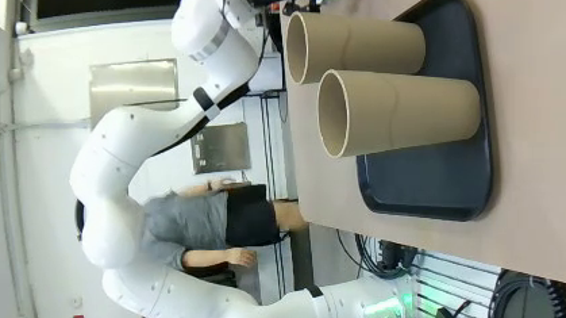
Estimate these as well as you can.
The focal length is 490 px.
The longest visible dimension of the cup at (370, 112) is 170 mm.
Width-wise, the cup at (370, 112) comes in at 72 mm.
For the cup at (370, 112) versus the black tray, the deeper object is the black tray.
